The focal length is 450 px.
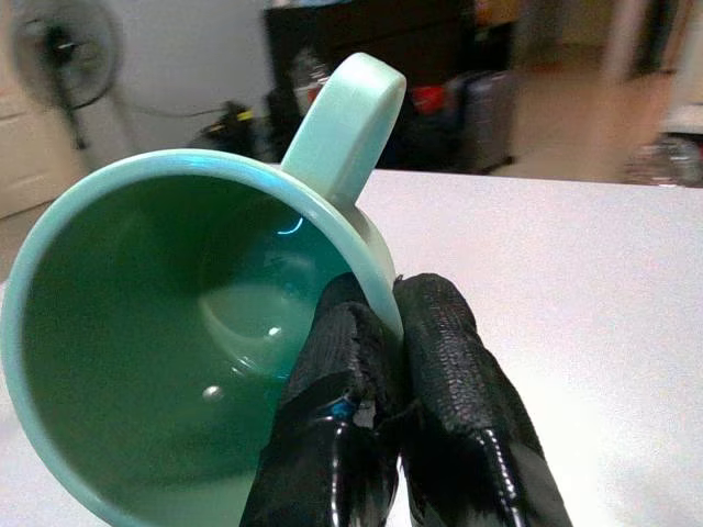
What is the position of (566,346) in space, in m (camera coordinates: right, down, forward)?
(0.141, 0.058, 0.294)

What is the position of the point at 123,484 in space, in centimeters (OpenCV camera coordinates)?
(-4.8, 4.8, 9.4)

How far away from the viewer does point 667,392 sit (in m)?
0.257

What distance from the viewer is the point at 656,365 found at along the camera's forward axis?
0.273 meters

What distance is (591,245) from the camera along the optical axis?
0.381 meters

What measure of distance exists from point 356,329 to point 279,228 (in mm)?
76

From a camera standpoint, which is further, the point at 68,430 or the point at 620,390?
the point at 620,390

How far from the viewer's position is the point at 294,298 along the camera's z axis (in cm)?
14.2

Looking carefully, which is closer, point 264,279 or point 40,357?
point 40,357

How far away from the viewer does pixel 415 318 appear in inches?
2.87

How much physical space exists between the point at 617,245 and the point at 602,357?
136 millimetres

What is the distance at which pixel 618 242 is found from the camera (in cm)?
37.9

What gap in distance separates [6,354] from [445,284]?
0.276 feet

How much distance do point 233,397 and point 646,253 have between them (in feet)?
1.187

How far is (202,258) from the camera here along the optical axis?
141 mm

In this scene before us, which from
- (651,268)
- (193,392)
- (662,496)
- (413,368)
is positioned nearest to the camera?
(413,368)

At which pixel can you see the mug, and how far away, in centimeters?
(187,331), 13.9 centimeters

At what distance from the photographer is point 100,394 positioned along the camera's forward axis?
103 millimetres
